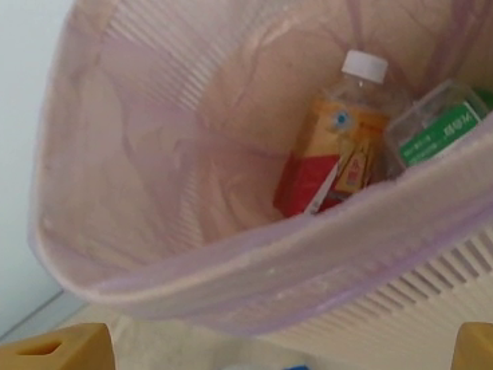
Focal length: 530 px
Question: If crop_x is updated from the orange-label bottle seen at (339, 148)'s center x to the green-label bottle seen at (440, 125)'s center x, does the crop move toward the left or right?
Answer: Right

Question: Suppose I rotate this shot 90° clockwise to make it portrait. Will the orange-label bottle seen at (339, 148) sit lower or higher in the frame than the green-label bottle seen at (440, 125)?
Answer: Higher

